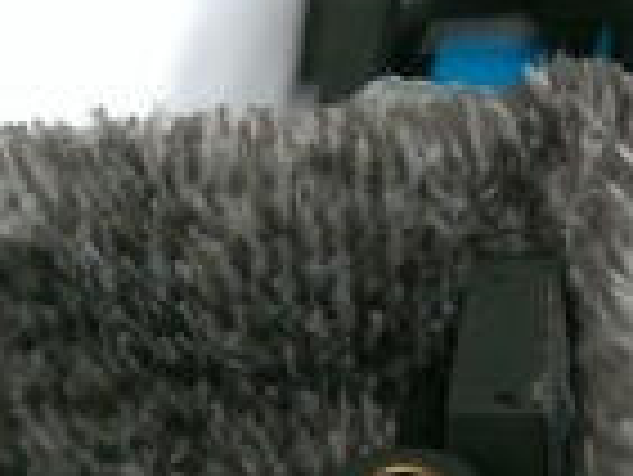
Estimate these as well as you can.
<question>Distance between the surface at (428,60) and the surface at (65,168) please
(in cm) Answer in a sentence.</question>
<answer>Going straight from the surface at (428,60) to the surface at (65,168) covers 6.9 cm.</answer>
<question>If you measured straight from the surface at (222,334) to the surface at (195,451) with a ruler, what would you get? (in cm) Answer in a sentence.</question>
<answer>The vector from the surface at (222,334) to the surface at (195,451) has a length of 1.3 cm.</answer>
<question>does the surface at (558,330) exceed 20 cm in distance from the camera
(yes/no)</question>
<answer>No</answer>
